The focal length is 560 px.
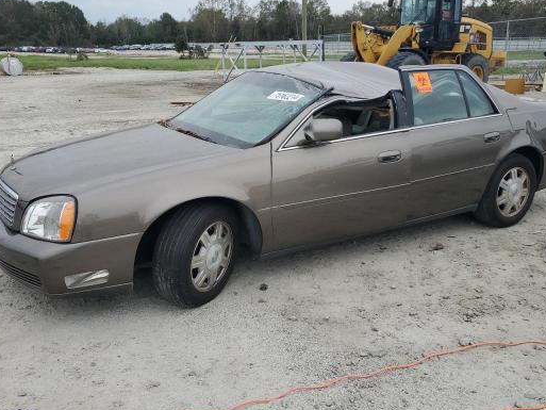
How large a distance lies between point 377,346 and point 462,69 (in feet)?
9.50

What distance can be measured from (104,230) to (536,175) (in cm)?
410

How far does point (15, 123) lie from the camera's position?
1151 cm

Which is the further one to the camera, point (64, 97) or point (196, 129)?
point (64, 97)

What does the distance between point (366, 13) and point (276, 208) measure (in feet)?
234

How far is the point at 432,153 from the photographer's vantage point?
4.51 metres

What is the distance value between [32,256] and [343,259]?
2.35 meters

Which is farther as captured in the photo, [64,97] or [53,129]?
[64,97]

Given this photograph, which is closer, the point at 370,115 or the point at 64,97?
the point at 370,115

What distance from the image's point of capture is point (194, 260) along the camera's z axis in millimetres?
3564

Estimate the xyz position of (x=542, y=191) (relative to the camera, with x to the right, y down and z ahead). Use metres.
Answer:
(3.14, -0.16, 6.50)

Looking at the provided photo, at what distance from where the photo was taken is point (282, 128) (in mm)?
3951

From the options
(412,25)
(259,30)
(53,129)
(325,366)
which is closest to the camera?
(325,366)

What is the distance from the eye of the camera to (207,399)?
9.27 ft

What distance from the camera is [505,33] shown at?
26.8 metres

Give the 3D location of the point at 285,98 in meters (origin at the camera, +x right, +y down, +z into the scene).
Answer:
(0.10, -0.82, 4.29)

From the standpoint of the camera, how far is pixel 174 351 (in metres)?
3.22

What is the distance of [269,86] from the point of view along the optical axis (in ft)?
14.9

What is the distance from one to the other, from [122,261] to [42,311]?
0.74 m

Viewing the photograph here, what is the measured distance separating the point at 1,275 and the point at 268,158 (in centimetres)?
215

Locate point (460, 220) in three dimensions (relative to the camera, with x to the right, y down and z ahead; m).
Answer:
(1.82, 0.15, 5.42)

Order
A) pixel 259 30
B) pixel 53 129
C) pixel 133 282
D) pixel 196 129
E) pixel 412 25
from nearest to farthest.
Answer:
pixel 133 282
pixel 196 129
pixel 53 129
pixel 412 25
pixel 259 30

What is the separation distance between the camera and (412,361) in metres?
3.17
